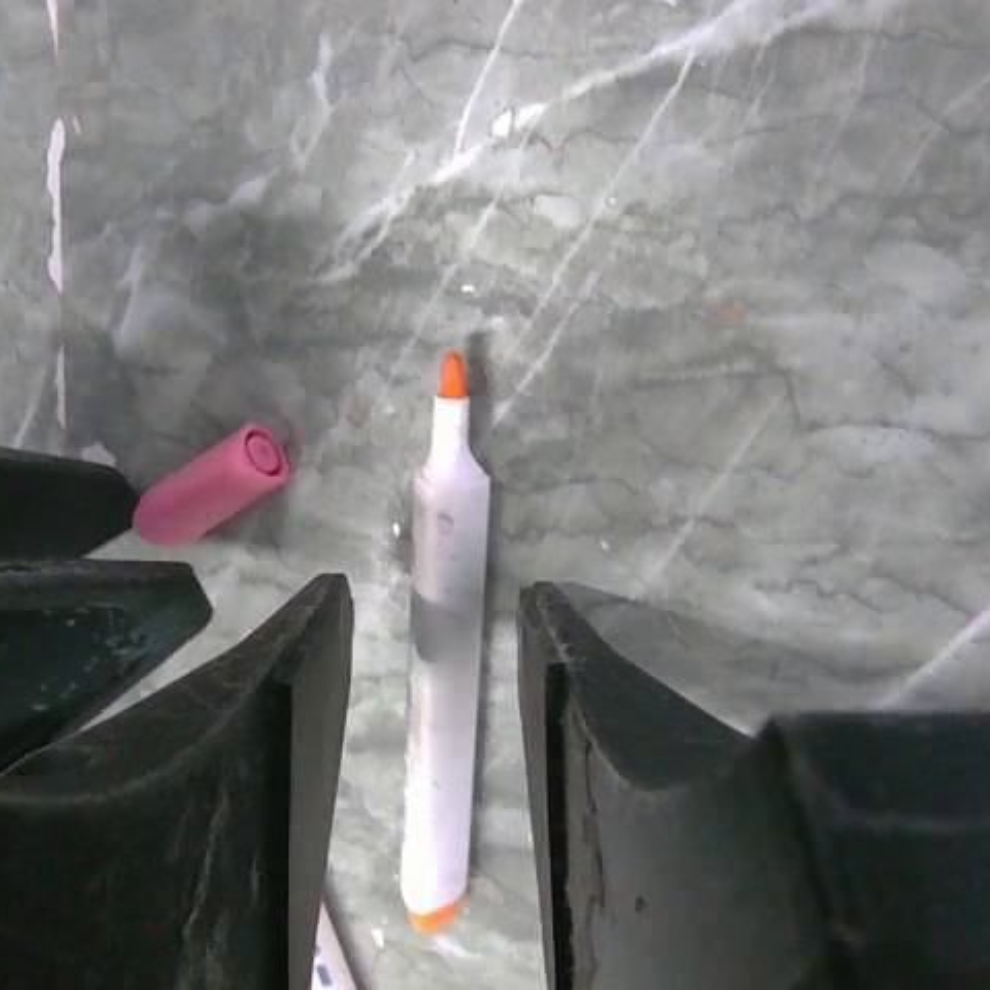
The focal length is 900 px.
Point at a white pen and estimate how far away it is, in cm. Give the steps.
Position in the image: (446, 619)
Edges: (412, 639), (482, 641)
Size in pixels = √((482 − 412)² + (641 − 639)²) = 70 px
Actual size ≈ 1.2 cm
Depth = focal length × actual size / size in pixels = 900 × 1.2 / 70 = 15.4 cm
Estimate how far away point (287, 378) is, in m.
0.158
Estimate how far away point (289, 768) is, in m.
0.097
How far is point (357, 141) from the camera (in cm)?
14.0
